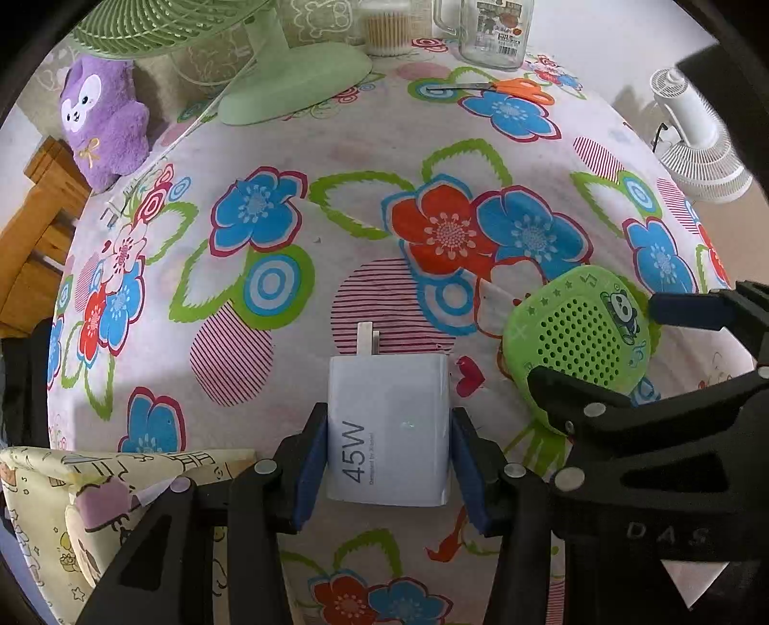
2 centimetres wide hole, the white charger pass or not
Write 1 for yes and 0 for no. 0
